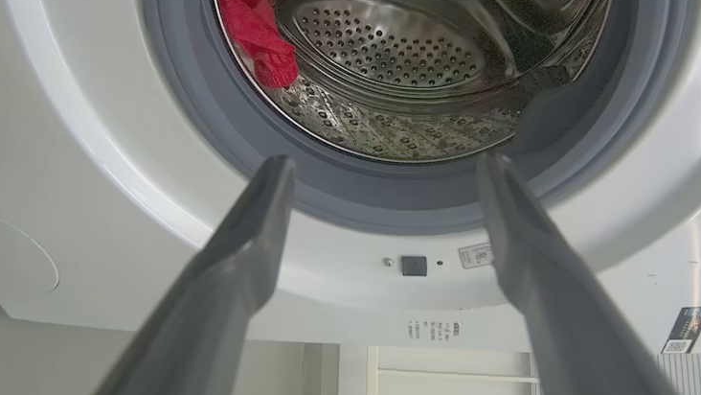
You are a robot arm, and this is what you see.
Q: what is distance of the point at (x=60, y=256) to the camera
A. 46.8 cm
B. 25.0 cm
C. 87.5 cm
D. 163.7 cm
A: A.
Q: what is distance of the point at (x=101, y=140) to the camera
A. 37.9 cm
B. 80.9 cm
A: A.
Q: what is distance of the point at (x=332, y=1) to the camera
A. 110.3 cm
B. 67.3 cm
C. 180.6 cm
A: B.
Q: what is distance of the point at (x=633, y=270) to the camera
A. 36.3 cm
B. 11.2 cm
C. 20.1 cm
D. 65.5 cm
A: A.
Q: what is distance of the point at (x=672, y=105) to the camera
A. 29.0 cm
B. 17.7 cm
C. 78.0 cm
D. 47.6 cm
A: A.
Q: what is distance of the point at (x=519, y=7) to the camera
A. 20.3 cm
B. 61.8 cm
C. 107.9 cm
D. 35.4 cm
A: B.
